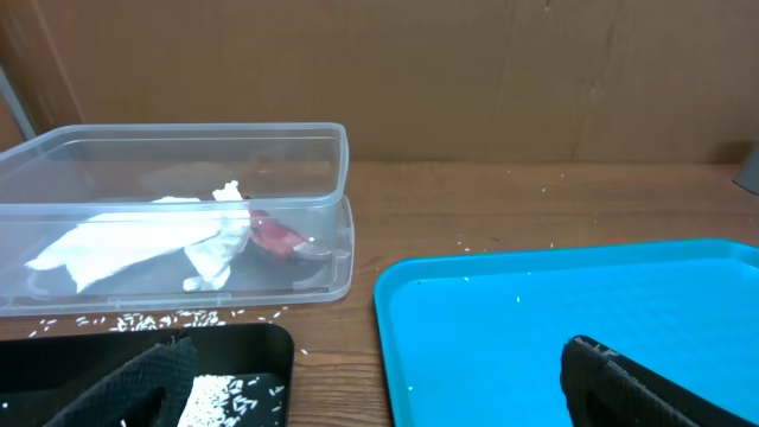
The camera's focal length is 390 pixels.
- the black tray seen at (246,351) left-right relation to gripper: left
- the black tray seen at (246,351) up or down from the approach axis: down
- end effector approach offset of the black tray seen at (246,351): 12.9cm
